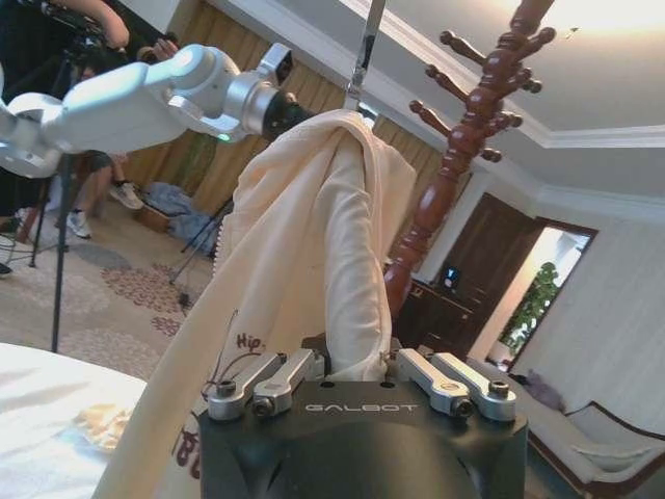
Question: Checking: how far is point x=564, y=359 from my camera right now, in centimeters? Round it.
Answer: 385

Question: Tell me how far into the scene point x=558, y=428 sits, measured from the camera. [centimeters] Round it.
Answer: 300

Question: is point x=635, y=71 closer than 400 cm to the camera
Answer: yes

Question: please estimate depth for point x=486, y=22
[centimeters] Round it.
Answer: 275

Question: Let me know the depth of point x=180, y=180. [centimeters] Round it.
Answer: 447

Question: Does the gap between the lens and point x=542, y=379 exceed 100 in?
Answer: yes

